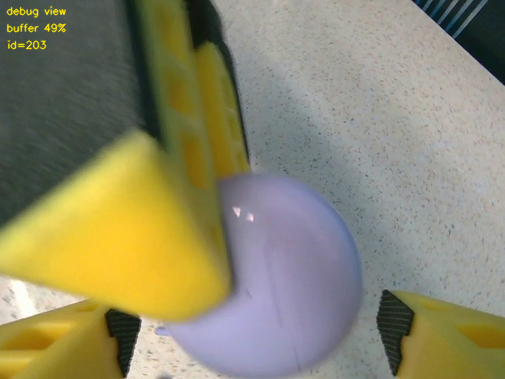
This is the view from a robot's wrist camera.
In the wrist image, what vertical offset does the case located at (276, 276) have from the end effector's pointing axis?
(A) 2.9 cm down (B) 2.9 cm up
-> (B)
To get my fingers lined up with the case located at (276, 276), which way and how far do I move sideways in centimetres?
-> 0.3 cm to the right.
